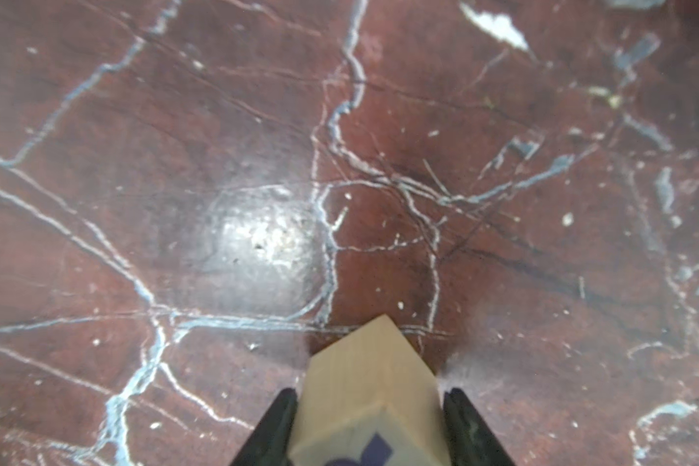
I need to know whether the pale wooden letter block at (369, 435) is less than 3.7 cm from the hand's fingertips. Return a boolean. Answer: true
